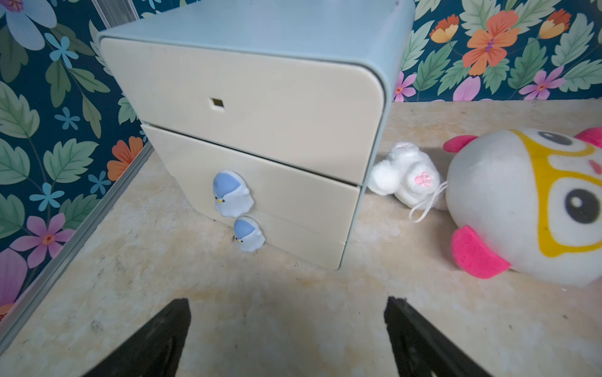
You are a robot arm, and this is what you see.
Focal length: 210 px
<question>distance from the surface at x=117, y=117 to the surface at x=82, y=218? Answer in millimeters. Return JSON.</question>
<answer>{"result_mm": 160}</answer>
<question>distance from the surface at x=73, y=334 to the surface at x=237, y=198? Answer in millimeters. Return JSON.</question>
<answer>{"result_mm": 187}</answer>
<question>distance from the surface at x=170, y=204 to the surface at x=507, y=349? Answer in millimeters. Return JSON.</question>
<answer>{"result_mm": 339}</answer>
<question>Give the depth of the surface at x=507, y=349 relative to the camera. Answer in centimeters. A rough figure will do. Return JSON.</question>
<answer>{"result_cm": 15}</answer>
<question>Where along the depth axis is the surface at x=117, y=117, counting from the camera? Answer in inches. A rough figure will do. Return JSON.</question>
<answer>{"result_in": 14}</answer>
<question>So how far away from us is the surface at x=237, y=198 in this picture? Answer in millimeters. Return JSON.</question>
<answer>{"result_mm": 143}</answer>
